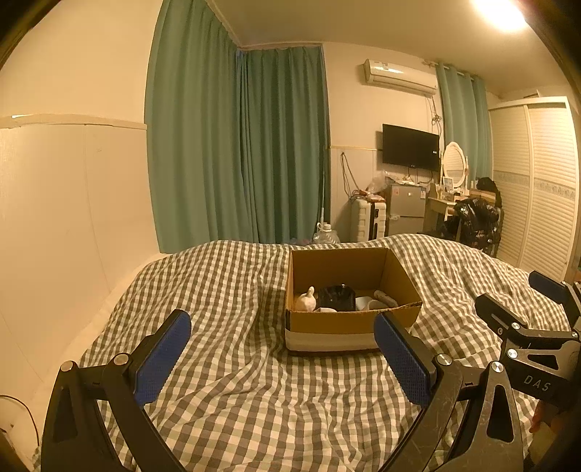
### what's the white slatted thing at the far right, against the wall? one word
wardrobe

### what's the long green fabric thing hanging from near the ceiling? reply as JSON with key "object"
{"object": "curtain"}

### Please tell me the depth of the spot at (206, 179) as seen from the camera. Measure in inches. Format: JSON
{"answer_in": 56.4}

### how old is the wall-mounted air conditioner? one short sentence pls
Can't tell its age from the photo.

